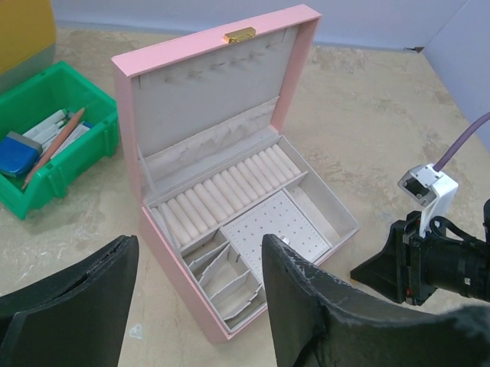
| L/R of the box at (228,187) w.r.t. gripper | right |
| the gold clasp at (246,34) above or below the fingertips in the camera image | above |
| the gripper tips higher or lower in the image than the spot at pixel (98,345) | higher |
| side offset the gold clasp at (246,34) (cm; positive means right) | 3.4 |
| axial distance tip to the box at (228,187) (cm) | 20.4 |
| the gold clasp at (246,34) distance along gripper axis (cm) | 21.2 |
